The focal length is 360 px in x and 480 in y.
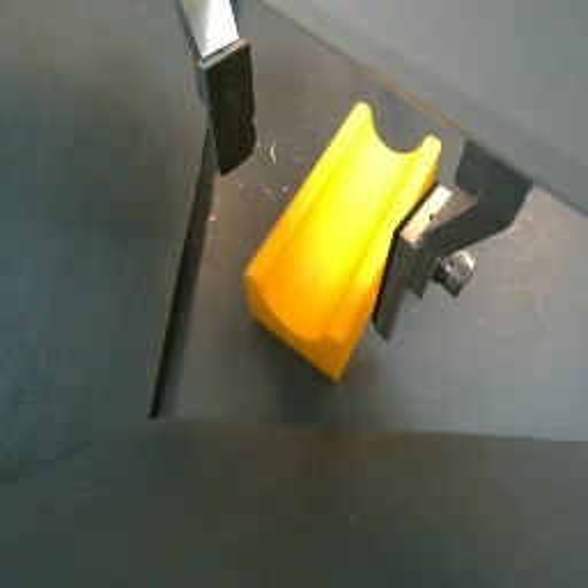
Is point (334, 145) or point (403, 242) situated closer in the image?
point (403, 242)

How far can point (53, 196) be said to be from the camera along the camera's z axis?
14.2 cm

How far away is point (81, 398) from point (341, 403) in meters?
0.101

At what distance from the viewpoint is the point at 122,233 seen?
15.8 cm

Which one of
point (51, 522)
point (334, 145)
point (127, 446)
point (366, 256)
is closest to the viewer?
point (51, 522)

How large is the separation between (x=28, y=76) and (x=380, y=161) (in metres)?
0.164

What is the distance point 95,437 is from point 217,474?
0.050m

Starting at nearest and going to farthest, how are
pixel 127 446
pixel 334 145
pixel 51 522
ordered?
1. pixel 51 522
2. pixel 127 446
3. pixel 334 145

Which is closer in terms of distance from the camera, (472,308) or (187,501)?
(187,501)

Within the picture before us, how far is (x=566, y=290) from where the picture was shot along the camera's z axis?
0.171 m

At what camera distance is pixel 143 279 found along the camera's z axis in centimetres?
15.9

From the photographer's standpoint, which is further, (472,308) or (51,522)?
(472,308)

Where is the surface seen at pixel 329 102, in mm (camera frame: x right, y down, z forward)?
(28, -96, 237)

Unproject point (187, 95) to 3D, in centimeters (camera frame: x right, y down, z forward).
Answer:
(-5.9, -8.8, 21.1)

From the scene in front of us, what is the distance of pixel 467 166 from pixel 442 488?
7.1 centimetres

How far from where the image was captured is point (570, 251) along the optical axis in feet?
0.590

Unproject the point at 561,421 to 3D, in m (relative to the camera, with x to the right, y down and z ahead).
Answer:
(0.113, 0.039, 0.146)

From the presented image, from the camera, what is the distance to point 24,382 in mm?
119

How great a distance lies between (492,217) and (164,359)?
5.44 inches

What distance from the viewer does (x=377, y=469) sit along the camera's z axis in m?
0.116

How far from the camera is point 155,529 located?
3.49 inches

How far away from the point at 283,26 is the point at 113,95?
0.510 ft

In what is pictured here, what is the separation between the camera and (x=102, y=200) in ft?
0.512
